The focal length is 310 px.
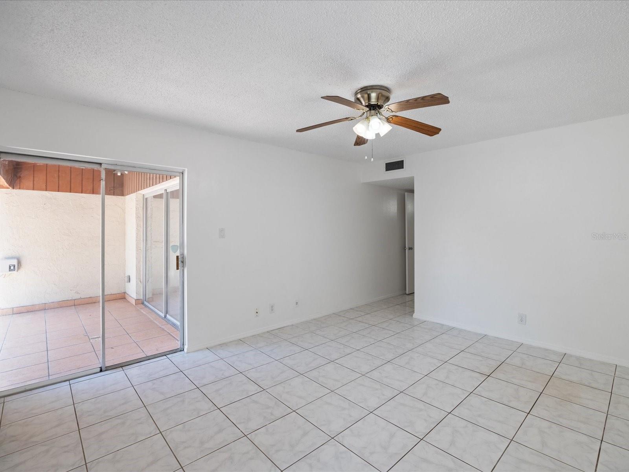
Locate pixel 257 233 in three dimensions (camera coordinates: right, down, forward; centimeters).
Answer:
(-76, -4, 414)

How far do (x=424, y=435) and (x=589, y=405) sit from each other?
1.46 metres

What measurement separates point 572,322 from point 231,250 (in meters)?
4.03

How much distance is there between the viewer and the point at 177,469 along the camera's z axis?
1.83 m

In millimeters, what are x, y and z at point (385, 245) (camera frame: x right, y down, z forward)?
(1364, 186, 6027)

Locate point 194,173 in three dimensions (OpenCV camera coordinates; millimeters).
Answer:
(-1384, -720, 3582)

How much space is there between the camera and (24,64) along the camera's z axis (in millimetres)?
2154

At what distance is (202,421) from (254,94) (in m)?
2.60

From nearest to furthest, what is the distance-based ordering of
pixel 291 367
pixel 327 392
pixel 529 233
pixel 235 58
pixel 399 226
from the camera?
1. pixel 235 58
2. pixel 327 392
3. pixel 291 367
4. pixel 529 233
5. pixel 399 226

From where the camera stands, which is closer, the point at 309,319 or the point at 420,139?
the point at 420,139

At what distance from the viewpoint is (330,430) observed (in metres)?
2.18

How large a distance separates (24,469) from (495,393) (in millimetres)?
3346

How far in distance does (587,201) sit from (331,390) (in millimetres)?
3358

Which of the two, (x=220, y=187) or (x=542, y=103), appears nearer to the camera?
(x=542, y=103)

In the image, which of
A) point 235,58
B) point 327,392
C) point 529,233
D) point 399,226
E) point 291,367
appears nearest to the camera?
point 235,58

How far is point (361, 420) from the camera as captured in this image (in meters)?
2.29

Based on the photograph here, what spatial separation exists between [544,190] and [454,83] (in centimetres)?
212

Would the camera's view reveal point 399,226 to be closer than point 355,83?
No

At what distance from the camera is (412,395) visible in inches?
103

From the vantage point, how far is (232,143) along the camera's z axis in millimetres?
3895

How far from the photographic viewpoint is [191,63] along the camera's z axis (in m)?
2.14

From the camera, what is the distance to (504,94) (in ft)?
8.74

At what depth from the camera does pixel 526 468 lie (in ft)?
6.00
